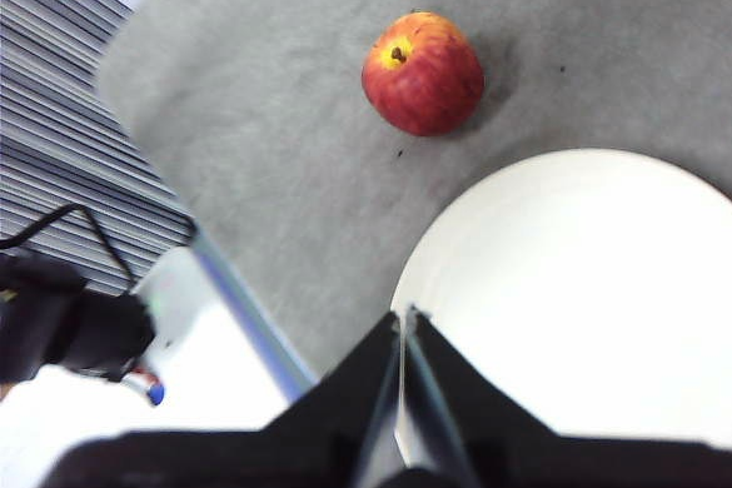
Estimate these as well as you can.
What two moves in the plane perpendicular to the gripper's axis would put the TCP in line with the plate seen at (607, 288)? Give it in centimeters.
10.4 centimeters right and 7.1 centimeters down.
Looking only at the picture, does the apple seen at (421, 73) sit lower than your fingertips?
No.
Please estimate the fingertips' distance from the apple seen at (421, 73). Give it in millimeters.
About 225 millimeters.
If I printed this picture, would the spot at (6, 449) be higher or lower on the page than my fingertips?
Lower.
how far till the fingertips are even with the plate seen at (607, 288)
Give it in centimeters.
About 14.8 centimeters.
